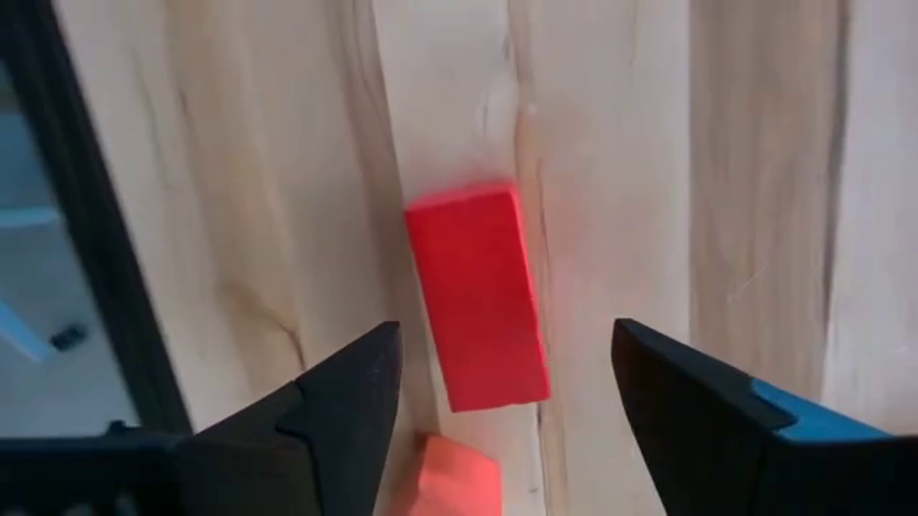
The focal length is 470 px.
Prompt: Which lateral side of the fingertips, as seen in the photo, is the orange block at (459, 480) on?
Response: left

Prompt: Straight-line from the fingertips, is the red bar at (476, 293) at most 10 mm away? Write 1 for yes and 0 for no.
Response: 0

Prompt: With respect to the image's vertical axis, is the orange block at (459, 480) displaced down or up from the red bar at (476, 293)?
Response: down

